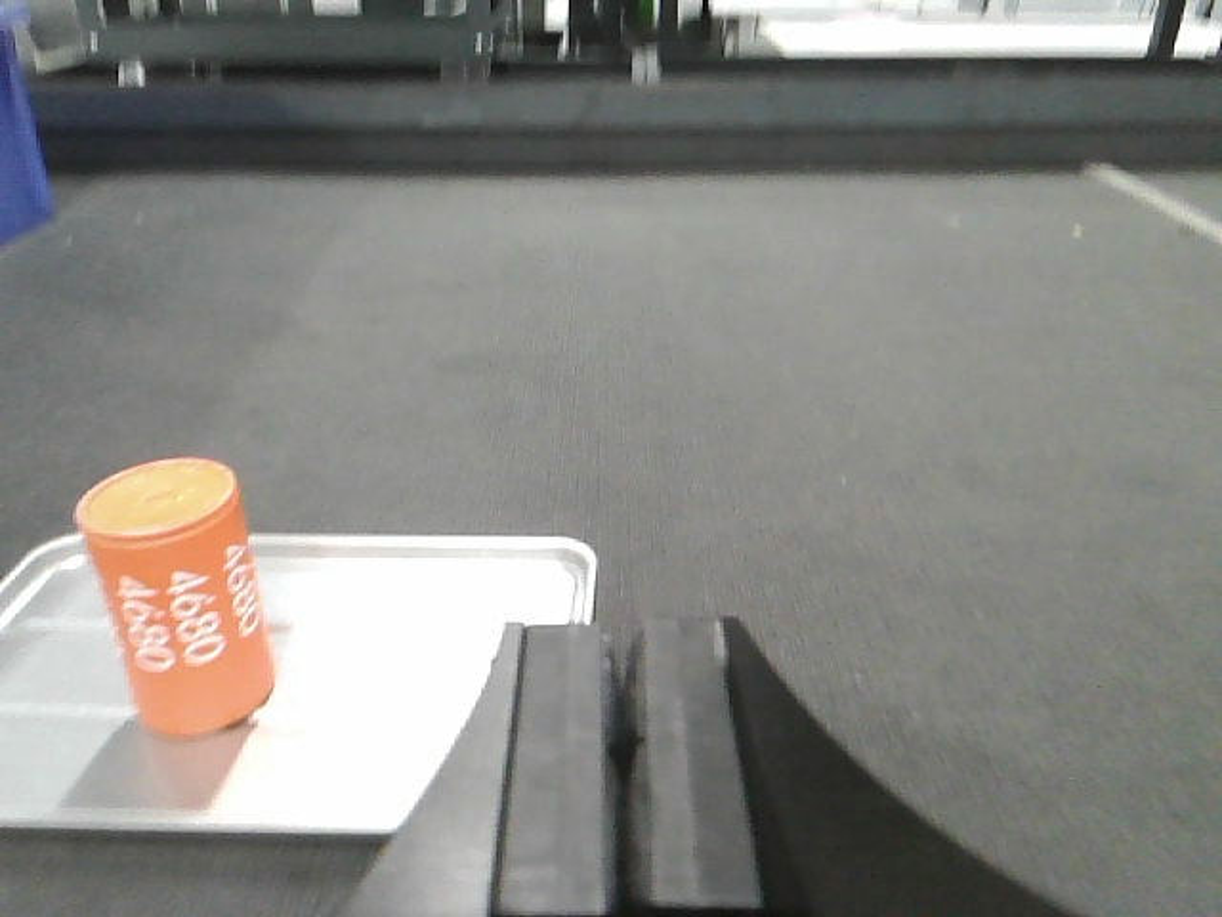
foreground pick, the orange capacitor vs the shallow silver tray	the orange capacitor
max dimension of the orange capacitor	9 cm
